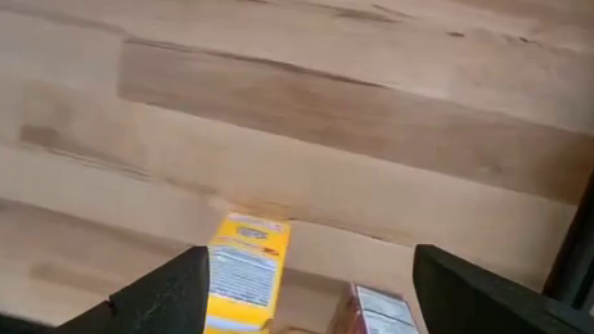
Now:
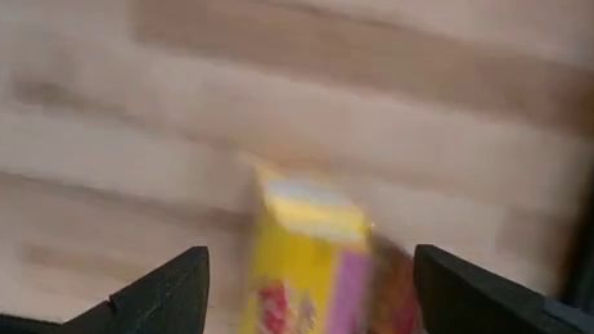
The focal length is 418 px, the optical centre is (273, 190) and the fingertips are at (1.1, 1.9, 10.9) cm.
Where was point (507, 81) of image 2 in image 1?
[489, 143]
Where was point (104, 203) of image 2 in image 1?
[98, 233]
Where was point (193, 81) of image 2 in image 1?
[174, 133]
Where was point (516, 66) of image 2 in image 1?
[498, 128]
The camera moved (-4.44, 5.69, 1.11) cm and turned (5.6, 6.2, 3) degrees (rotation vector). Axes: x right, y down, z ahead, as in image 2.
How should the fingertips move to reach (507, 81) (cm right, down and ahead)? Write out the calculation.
In image 1: (489, 143)
Lens distortion: small
With the camera's turn undone = (489, 143) rotated by (-5.6, -6.2, -3) degrees = (432, 176)
Shift in y = 176 - 81 = 95 px
Pixels from centre = 176 - 190 = -14 px
Depth = (focal length * move down - pixels from centre * move ahead) / shift = (418 * 5.69 - (-14) * 1.11) / 95 = (2378.42 - (-15.54)) / 95 = 2393.96 / 95 = 25.2 cm
Right of the camera ≈ 14.2 cm
Down from the camera ≈ -6.7 cm
Offset = (right, down, depth) - fingertips = (14.2, -6.7, 25.2) - (1.1, 1.9, 10.9) = (13.1, -8.6, 14.3) cm
Between the fingers? no
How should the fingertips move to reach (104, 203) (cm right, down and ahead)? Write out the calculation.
In image 1: (98, 233)
Lens distortion: small
With the camera's turn undone = (98, 233) rotated by (-5.6, -6.2, -3) degrees = (42, 289)
Shift in y = 289 - 203 = 86 px
Pixels from centre = 289 - 190 = 99 px
Depth = (focal length * move down - pixels from centre * move ahead) / shift = (418 * 5.69 - 99 * 1.11) / 86 = (2378.42 - 109.89) / 86 = 2268.53 / 86 = 26.4 cm
Right of the camera = (x - centre x) * depth / focal length = (104 - 273) * 26.4 / 418 = -10.7 cm
Down from the camera = (y - centre y) * depth / focal length = (203 - 190) * 26.4 / 418 = 0.8 cm
Offset = (right, down, depth) - fingertips = (-10.7, 0.8, 26.4) - (1.1, 1.9, 10.9) = (-11.8, -1.1, 15.5) cm
Between the fingers? no
